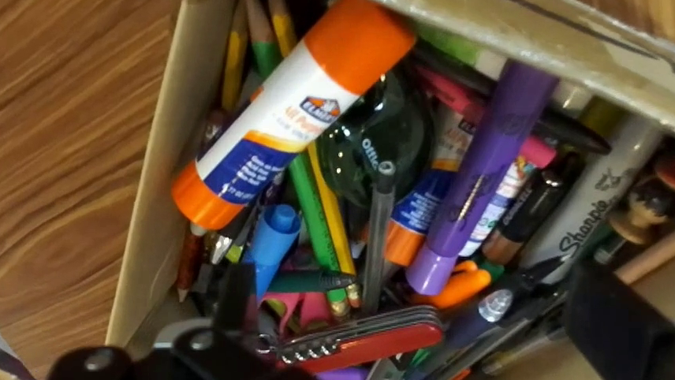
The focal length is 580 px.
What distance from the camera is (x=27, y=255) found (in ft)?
1.254

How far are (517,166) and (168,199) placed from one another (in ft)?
0.465

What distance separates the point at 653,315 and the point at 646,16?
166mm

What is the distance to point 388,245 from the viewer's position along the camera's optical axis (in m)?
0.256

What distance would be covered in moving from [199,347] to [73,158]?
26.1cm

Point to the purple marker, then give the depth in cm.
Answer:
[479,175], 22.2 cm

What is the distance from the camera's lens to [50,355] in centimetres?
44.6

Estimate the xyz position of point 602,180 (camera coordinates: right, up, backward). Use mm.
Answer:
(104, 4, -235)

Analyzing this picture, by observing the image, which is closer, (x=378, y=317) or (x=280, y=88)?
(x=280, y=88)

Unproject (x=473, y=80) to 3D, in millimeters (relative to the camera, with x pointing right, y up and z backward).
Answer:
(51, 41, -223)

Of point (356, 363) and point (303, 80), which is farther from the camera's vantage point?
point (356, 363)

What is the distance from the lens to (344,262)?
265 millimetres

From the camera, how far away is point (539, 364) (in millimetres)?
273

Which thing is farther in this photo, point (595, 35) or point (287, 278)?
point (287, 278)

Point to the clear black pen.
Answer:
[378, 246]

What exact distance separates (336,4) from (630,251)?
0.519 ft

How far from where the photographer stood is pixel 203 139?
0.777ft

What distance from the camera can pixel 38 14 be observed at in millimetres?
284

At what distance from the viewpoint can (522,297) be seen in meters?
0.246

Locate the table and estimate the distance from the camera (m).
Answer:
(9,112), 0.318 m

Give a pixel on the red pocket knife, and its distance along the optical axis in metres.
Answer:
[364, 340], 0.269 metres
